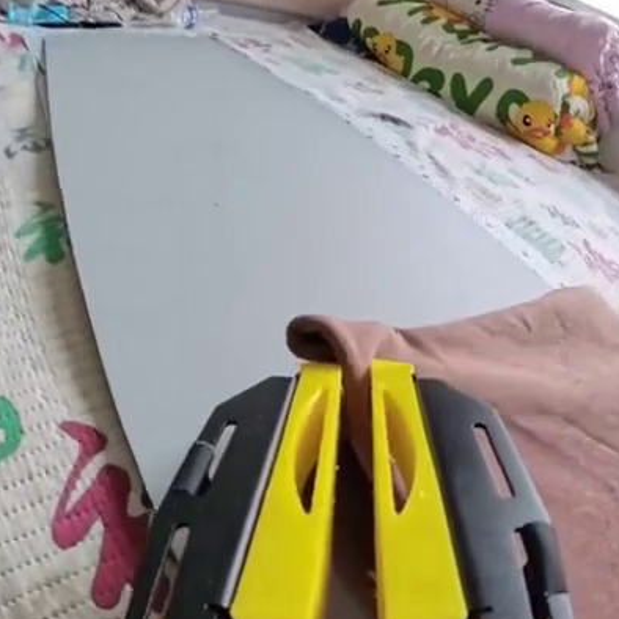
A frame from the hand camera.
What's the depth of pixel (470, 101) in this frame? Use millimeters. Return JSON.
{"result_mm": 1464}
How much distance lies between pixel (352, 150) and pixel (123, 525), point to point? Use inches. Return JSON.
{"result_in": 25.9}
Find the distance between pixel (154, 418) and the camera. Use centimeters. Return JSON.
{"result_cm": 26.3}
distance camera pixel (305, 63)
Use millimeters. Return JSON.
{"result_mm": 1326}
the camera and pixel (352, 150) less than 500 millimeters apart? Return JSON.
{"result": false}
